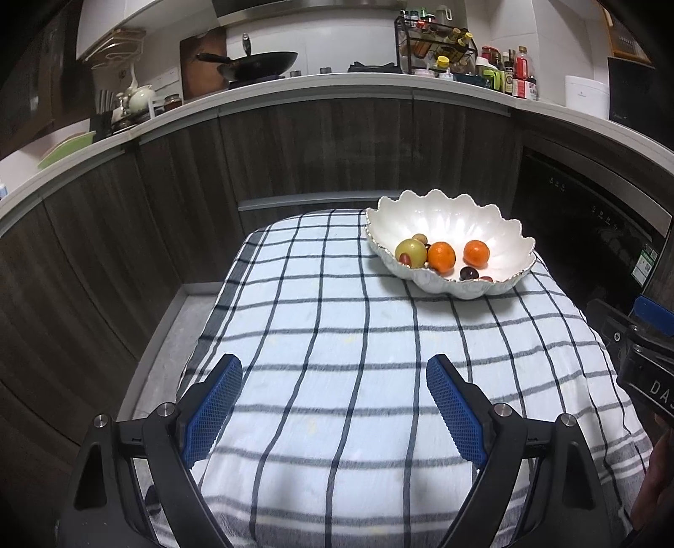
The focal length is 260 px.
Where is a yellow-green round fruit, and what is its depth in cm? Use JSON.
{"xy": [410, 246], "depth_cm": 35.5}
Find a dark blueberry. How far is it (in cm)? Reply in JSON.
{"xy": [469, 272], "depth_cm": 33.6}
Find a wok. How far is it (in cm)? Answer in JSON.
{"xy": [253, 71], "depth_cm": 67.0}
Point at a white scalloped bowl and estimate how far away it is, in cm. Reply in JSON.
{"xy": [455, 221], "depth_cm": 45.7}
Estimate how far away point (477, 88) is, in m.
0.514
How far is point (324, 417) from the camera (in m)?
0.223
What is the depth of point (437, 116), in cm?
61.7
